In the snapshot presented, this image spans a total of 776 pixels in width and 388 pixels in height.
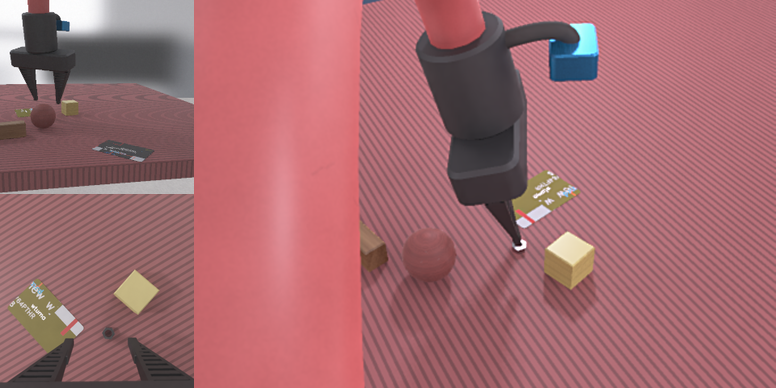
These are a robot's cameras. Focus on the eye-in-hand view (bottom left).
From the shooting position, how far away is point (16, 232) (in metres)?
0.213

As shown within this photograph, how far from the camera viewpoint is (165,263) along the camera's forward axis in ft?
0.645

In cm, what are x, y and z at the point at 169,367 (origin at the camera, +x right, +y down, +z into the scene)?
(4.8, 5.2, 11.1)

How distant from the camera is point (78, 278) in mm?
204

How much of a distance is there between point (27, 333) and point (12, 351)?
1.15 inches

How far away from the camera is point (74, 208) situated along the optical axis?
0.209 meters

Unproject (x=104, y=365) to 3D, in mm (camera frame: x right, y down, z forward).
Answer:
(9, 89, 197)

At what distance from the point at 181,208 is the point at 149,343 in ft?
0.548

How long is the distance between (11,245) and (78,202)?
102 mm

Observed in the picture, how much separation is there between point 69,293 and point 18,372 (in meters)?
0.115

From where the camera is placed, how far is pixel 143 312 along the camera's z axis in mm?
196

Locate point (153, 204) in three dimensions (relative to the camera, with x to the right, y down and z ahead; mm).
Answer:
(69, -105, 201)

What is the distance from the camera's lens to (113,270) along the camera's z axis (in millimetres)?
201

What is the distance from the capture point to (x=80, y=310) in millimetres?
202

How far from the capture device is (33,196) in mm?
214

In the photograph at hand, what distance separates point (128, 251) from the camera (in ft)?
0.658
